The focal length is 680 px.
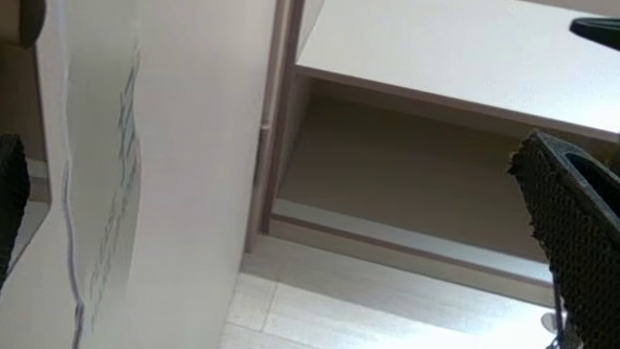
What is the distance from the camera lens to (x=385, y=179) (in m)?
1.621

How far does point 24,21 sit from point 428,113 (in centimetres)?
166.4

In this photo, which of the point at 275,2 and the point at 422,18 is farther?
the point at 422,18

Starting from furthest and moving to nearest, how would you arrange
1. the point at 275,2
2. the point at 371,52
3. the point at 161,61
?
1. the point at 371,52
2. the point at 275,2
3. the point at 161,61

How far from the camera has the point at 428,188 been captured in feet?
5.329

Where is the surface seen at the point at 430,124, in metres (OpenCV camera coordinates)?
(0.295, -0.125, 1.760)

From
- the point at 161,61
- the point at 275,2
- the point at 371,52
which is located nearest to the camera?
the point at 161,61

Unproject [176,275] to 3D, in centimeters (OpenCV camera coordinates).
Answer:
(-13.1, 9.8, 65.0)

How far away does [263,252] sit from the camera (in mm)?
1421

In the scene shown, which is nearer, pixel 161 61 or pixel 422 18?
pixel 161 61

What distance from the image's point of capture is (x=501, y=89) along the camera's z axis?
1315 millimetres

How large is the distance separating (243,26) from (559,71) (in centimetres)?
80.6

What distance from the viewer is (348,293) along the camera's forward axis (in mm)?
1393

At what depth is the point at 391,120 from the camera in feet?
5.727

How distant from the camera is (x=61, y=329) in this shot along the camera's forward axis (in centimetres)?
35.0

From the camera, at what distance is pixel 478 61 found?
4.514ft

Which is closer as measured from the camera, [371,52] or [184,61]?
[184,61]

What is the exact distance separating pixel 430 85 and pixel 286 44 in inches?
11.70

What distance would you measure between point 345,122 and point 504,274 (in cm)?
52.7

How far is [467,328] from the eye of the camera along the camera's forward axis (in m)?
1.397

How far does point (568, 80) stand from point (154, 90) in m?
1.099

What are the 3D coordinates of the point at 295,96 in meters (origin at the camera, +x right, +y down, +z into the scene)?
(-0.032, -0.154, 1.368)

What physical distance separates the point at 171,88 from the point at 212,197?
1.026 feet
